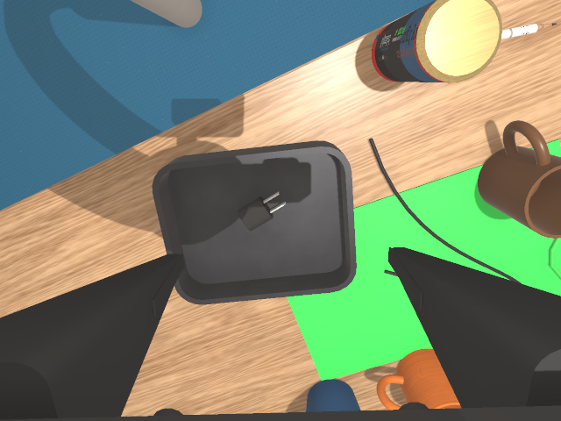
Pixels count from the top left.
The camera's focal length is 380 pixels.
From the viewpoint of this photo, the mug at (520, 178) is 0.33 meters away.
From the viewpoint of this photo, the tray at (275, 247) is 0.42 meters away.
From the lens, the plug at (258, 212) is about 0.38 meters away.
